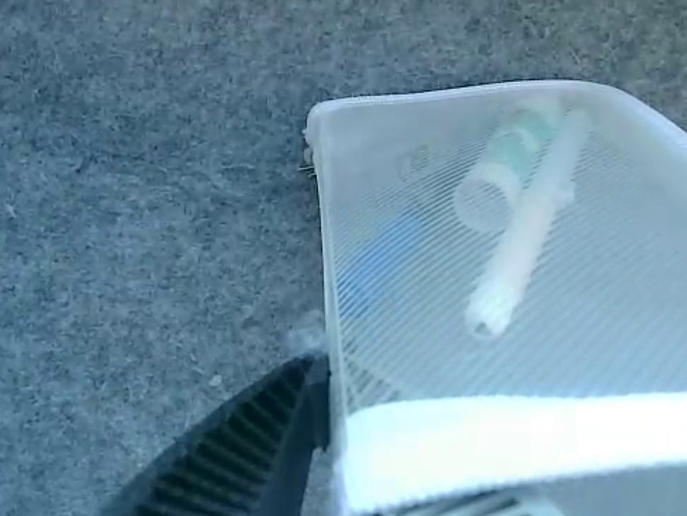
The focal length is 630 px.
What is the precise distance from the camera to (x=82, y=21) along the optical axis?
1.194 ft

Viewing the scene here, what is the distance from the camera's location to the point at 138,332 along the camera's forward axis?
0.343 meters

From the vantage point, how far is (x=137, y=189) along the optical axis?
35.2cm

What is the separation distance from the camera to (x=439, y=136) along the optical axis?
12.06 inches

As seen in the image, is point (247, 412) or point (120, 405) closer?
point (247, 412)

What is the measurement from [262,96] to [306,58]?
0.031 metres

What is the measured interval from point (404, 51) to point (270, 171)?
0.315ft

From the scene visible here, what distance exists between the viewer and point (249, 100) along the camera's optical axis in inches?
13.88

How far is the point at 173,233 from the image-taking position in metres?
0.349

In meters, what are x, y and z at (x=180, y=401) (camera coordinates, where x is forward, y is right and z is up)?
(0.336, -0.086, -0.076)

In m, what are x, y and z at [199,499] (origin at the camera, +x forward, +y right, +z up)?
(0.091, -0.021, -0.035)

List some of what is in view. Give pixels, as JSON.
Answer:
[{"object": "see-through white mesh pouch", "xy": [576, 286]}, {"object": "greenish tube", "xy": [507, 169]}, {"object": "white pen", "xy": [528, 223]}]

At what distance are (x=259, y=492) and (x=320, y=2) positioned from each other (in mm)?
306

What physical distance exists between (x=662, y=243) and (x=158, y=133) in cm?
25.8

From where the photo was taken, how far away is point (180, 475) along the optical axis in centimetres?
9.5

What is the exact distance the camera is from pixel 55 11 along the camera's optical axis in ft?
1.195

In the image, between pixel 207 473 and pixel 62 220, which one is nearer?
pixel 207 473

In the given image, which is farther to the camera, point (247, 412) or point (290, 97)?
point (290, 97)
